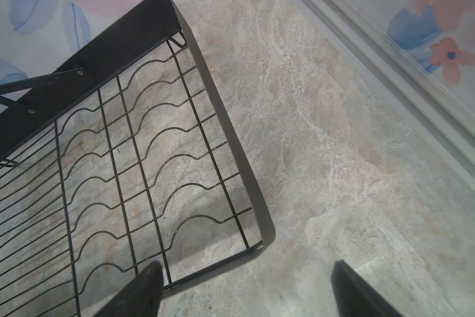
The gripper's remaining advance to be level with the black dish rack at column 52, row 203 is 17.7 cm.
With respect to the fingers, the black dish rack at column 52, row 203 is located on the left.
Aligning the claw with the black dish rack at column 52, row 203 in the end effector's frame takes 29.1 cm left and 9.8 cm down.
